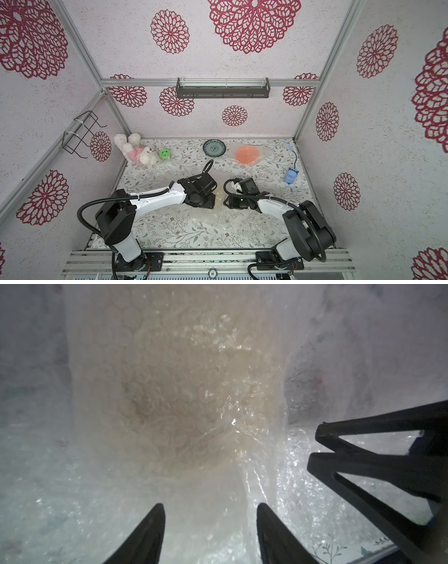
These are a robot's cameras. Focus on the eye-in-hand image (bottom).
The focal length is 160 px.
For alignment with the cream dinner plate seen at <181, 393>, what lateral step should the arm take (meters)? Answer: left 0.026
Teleop check — nudging the hand 0.1 meters forward, would it still be short of the cream dinner plate seen at <181, 393>? True or false? Answer: false
